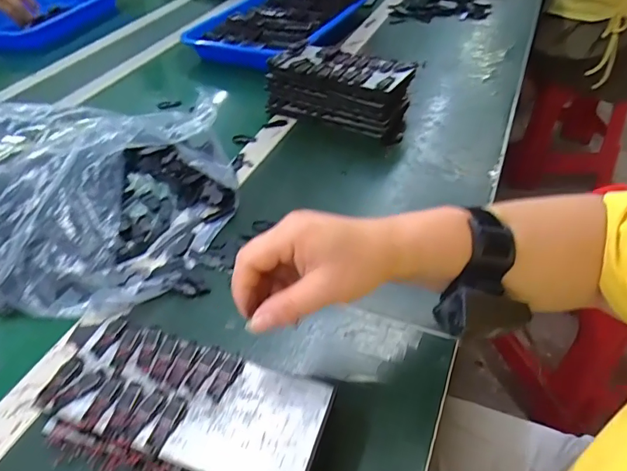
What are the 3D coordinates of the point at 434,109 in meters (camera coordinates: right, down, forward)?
(0.183, -0.190, 0.687)

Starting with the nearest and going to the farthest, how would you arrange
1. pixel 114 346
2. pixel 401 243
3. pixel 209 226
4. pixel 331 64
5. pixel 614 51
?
pixel 401 243
pixel 114 346
pixel 209 226
pixel 331 64
pixel 614 51

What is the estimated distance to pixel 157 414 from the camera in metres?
0.306

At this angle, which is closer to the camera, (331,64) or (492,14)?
(331,64)

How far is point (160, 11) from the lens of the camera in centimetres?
126.2

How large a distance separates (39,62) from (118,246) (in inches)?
38.21

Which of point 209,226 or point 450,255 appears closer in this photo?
point 450,255

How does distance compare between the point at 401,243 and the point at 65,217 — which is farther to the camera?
the point at 65,217

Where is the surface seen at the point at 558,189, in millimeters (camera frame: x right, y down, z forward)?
(887, -168, 1648)

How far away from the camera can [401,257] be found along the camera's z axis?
307 mm

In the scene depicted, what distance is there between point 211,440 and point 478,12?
99.6cm

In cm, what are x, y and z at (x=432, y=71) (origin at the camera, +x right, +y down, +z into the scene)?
(20.8, -28.6, 79.4)

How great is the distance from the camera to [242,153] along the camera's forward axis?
0.639 meters

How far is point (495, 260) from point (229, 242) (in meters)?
0.285

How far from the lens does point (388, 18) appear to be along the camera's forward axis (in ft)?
3.275

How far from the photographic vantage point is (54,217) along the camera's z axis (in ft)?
1.410

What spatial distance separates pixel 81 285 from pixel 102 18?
3.352 feet

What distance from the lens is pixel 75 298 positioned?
0.445 m

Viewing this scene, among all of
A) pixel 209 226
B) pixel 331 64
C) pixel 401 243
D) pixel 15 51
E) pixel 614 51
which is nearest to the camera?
pixel 401 243

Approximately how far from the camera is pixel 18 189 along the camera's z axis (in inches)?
17.58

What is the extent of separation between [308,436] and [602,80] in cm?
147.7

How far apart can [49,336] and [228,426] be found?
30.4cm

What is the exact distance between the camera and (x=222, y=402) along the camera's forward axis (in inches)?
12.42
